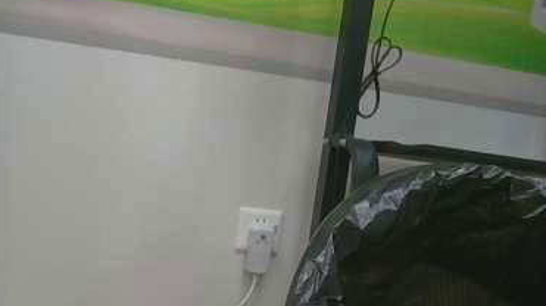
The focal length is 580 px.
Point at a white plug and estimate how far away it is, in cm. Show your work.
Position in the image: (259, 246)
Endpoints: (256, 274), (263, 224)
Size in pixels = √((263 − 256)² + (274 − 224)²) = 50 px
Actual size ≈ 9.6 cm
Depth = focal length × actual size ÷ size in pixels = 580 × 9.6 ÷ 50 = 111.4 cm
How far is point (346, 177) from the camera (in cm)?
100.4
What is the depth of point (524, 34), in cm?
119.3
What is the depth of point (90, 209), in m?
1.064
